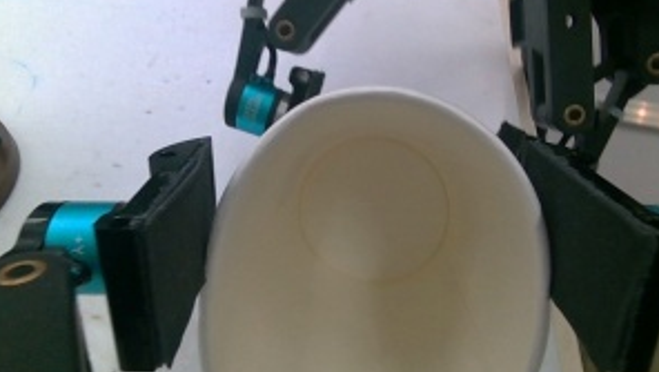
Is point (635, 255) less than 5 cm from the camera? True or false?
false

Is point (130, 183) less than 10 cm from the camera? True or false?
false

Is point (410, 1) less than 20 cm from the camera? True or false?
false

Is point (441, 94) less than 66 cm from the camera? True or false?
true

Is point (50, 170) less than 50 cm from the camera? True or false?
true

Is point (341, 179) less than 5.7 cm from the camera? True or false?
false

